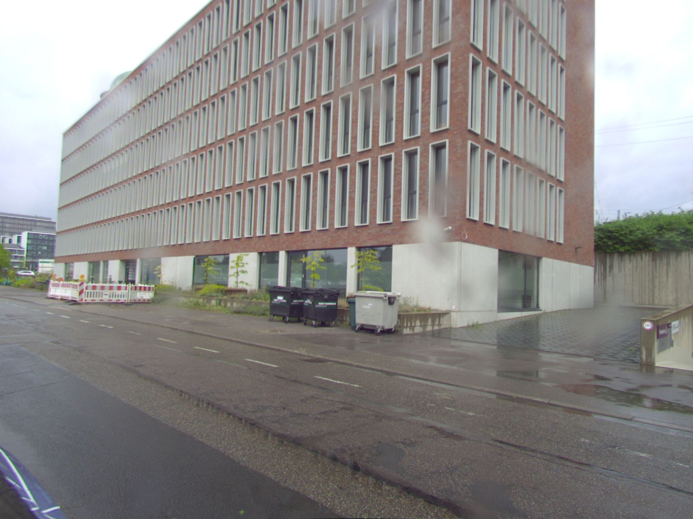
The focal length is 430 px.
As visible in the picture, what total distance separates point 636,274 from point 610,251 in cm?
254

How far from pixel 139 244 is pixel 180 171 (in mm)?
9569

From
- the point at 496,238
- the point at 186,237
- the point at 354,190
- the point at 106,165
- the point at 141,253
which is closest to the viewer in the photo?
the point at 496,238

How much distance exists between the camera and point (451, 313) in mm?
15965

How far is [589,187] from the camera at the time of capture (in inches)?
1065

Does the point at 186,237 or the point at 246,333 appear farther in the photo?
the point at 186,237

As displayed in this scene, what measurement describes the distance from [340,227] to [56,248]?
190 feet

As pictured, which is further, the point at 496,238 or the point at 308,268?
the point at 308,268

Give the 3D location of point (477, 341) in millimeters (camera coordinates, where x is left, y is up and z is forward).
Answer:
(-5068, -3071, 16522)

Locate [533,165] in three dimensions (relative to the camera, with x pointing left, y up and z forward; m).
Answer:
(-9.18, 4.46, 20.93)

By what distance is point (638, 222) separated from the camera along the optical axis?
120 feet

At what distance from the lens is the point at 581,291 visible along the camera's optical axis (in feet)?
83.6

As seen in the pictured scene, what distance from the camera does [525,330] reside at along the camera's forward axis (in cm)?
1663

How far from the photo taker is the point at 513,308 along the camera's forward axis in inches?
828

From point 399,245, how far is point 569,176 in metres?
13.0

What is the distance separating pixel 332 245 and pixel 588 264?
16802 millimetres

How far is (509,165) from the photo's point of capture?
61.9ft

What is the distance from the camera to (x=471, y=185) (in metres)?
16.8

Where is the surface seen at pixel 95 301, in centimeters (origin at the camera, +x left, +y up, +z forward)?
(1518, -248, 2654)

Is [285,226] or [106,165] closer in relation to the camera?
[285,226]

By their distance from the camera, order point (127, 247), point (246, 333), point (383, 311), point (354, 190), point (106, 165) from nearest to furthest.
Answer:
point (383, 311) → point (246, 333) → point (354, 190) → point (127, 247) → point (106, 165)

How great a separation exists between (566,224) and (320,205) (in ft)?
45.2

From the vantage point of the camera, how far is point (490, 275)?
57.2 feet
